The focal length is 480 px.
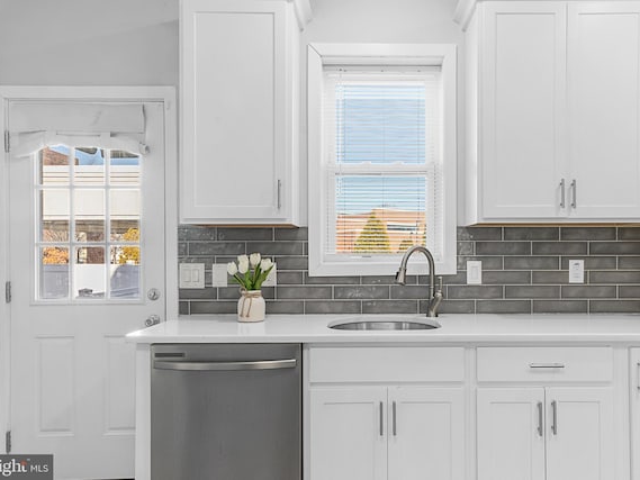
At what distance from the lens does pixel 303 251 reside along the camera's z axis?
8.40 feet

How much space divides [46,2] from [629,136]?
3.01m

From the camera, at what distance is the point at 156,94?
2.56m

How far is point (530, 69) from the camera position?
219cm

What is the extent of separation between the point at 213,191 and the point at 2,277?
1.29 metres

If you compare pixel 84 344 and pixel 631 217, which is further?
pixel 84 344

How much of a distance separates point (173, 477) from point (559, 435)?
1.56 m

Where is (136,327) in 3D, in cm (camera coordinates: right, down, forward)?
(-97, 46, 258)

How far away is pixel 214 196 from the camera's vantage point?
2212 mm

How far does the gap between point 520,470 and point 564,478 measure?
0.18 metres

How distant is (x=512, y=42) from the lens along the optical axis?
2192mm

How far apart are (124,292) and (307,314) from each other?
3.22 ft

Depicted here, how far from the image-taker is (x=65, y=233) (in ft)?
8.55

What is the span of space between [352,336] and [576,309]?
133cm

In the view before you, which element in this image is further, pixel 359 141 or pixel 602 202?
pixel 359 141

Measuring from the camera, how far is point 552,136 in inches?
85.8

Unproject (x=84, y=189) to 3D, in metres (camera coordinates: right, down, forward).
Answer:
(-1.25, -0.27, 2.60)

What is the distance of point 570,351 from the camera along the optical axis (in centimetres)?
194

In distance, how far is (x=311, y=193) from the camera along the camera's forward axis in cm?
254

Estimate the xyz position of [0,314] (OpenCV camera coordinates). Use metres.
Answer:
(-1.66, 0.39, 2.56)

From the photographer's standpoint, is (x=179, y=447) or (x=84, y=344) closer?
(x=179, y=447)
